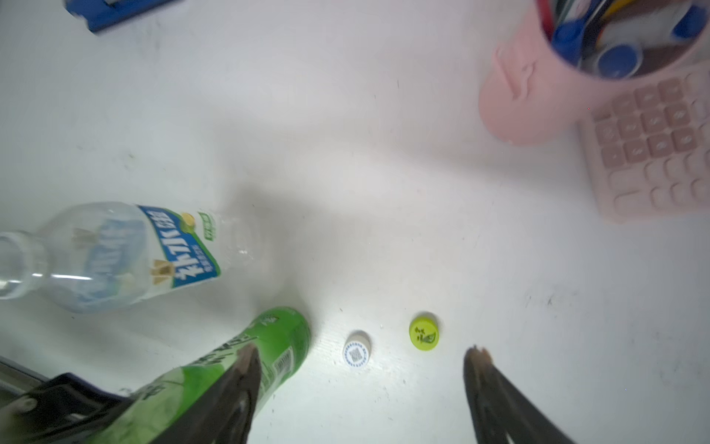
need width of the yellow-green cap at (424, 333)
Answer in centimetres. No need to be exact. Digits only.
3

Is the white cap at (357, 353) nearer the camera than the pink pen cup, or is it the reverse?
pink pen cup

